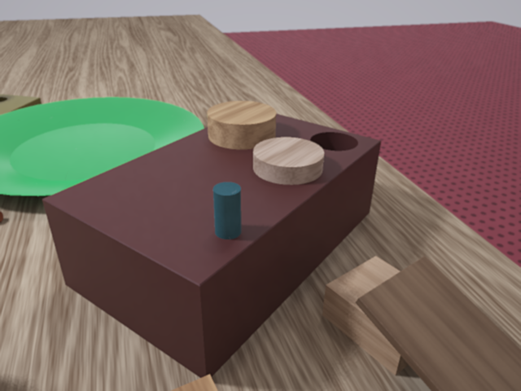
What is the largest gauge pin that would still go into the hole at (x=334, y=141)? 3cm
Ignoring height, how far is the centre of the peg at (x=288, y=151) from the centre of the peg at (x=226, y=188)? 8cm
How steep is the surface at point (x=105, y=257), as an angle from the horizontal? 90 deg
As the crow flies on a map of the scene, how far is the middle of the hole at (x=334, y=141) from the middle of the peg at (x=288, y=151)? 6cm
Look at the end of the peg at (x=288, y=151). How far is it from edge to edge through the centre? 4cm
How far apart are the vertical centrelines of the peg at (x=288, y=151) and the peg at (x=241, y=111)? 6cm
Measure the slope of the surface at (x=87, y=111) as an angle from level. 16 deg
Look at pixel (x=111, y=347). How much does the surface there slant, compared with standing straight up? 90 deg
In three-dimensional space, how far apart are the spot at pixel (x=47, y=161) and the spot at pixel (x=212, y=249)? 27cm
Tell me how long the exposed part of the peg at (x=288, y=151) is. 1cm
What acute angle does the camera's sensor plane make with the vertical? 30 deg
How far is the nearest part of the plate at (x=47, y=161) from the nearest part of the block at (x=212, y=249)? 4cm
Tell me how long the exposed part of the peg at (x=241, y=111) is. 2cm
